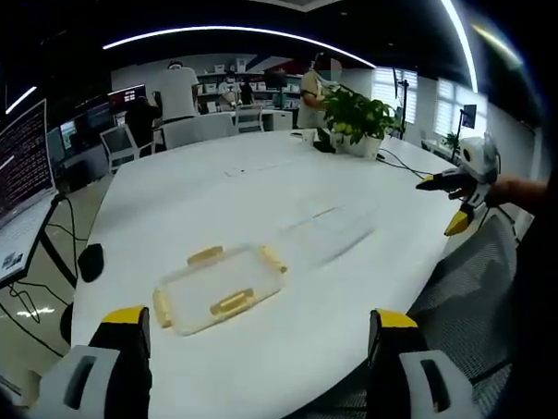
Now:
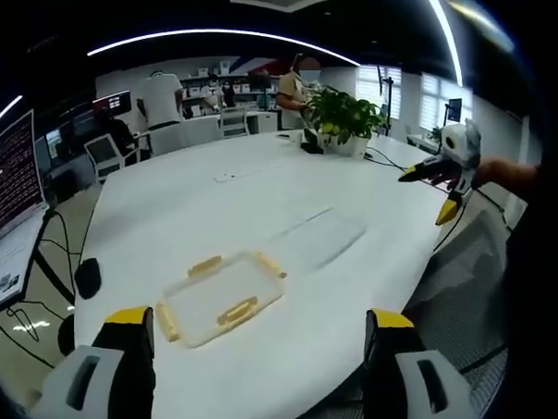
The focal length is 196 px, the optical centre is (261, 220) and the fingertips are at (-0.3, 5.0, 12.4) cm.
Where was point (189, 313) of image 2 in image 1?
[185, 301]
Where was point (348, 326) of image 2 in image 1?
[349, 326]
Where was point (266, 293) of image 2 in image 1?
[264, 286]
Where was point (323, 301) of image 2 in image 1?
[323, 299]
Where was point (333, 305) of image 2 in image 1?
[333, 303]
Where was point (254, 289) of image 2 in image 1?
[252, 281]
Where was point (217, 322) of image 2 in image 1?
[210, 311]
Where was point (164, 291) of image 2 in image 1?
[162, 278]
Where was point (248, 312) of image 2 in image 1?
[244, 303]
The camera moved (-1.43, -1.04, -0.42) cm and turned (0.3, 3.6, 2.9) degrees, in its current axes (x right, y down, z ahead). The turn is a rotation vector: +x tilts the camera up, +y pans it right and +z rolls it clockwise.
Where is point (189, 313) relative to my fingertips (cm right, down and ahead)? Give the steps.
In image 1: (185, 301)
Lens distortion: too large to triangulate
Estimated depth: about 24.6 cm
Right of the camera: about -10.4 cm
Down from the camera: about 13.4 cm
From the fingertips = (right, down, depth) - fingertips = (-10.4, 13.4, 24.6) - (-0.3, 5.0, 12.4) = (-10.1, 8.4, 12.2) cm
If I closed now, would that point be between the fingertips? no
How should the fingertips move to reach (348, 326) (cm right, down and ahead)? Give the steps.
In image 1: (349, 326)
Lens distortion: too large to triangulate
Estimated depth: about 22.1 cm
Right of the camera: about 12.1 cm
Down from the camera: about 14.6 cm
From the fingertips = (right, down, depth) - fingertips = (12.1, 14.6, 22.1) - (-0.3, 5.0, 12.4) = (12.4, 9.6, 9.7) cm
If I closed now, would that point be between the fingertips? no
